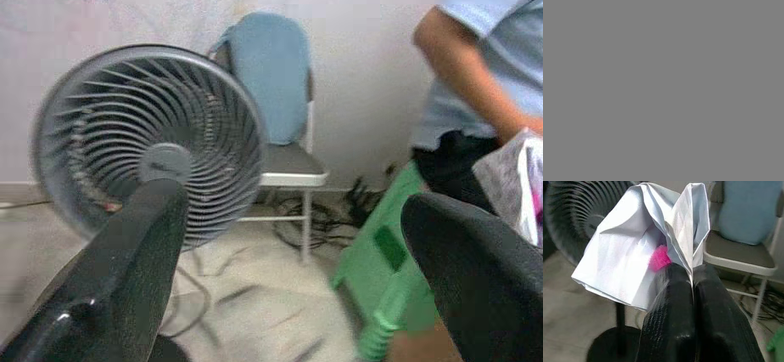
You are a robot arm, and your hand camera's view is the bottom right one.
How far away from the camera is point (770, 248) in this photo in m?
1.034

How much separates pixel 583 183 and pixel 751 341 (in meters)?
0.432

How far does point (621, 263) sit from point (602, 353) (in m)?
0.884

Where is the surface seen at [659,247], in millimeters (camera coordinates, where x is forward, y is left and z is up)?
(108, 2, 13)

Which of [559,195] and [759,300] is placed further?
[759,300]

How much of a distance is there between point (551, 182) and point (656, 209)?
40.1 cm

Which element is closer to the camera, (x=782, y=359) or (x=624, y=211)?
(x=624, y=211)

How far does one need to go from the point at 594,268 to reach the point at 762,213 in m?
1.066

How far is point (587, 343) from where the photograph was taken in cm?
92.6

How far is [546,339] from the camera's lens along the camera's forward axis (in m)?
0.919

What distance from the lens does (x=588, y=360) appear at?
2.824 feet

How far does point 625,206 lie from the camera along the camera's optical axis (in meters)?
0.107

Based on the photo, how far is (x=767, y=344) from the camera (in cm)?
97.7

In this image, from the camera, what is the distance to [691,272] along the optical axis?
3.52 inches

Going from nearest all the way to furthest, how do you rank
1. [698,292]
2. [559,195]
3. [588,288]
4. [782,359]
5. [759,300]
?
[698,292] < [588,288] < [559,195] < [782,359] < [759,300]

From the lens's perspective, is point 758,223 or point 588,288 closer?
point 588,288

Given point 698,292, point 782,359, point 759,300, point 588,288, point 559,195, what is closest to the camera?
point 698,292

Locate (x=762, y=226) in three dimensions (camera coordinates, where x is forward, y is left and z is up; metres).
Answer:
(0.995, -0.509, 0.231)

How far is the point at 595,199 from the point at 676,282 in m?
0.399

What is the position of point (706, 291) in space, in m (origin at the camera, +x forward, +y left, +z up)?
(0.070, -0.015, -0.007)

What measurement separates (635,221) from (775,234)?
1.114 metres

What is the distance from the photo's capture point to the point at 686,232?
97mm

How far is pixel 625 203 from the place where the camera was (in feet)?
0.355
